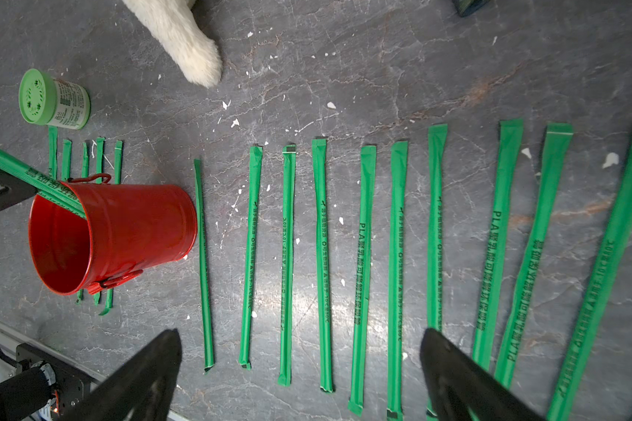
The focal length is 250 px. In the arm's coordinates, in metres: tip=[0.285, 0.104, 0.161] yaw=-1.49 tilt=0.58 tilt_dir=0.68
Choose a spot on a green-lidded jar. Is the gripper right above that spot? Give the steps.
Green-lidded jar: at (52, 100)
Going straight down, the gripper lands at: (360, 258)
Error right in the image ~ -0.392 m
Error up in the image ~ 0.173 m
Image right, in the arm's axes = (cos(yaw), sin(yaw)) = (cos(-1.49), sin(-1.49)) = (0.081, -0.997)
Image up, in the arm's axes = (-sin(yaw), cos(yaw)) = (0.997, 0.081)
Move = error right * image right + error up * image up = -0.392 * (0.081, -0.997) + 0.173 * (0.997, 0.081) = (0.141, 0.405) m
Goal = tip + move = (0.285, 0.104) + (0.141, 0.405) = (0.426, 0.509) m
Length of the move = sqrt(0.141**2 + 0.405**2) = 0.429 m
Lined up (within 0.02 m)? 0.429 >= 0.02, so no
